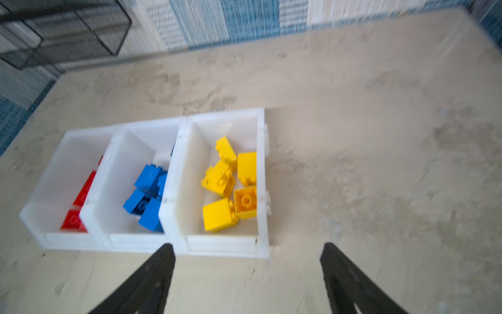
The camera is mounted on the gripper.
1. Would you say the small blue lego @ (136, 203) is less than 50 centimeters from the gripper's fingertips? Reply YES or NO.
YES
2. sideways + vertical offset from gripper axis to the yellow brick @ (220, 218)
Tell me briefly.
It's 3.5 centimeters left and 9.4 centimeters down.
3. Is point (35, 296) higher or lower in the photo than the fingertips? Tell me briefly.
In the photo, point (35, 296) appears lower than the fingertips.
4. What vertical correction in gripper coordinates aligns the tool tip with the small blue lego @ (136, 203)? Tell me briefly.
Shift 8.9 centimeters down.
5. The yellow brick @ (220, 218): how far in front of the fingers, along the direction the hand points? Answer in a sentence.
The gripper's remaining advance to be level with the yellow brick @ (220, 218) is 11.7 centimeters.
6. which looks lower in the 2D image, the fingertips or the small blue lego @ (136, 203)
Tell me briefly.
In the 2D image, the fingertips appear lower than the small blue lego @ (136, 203).
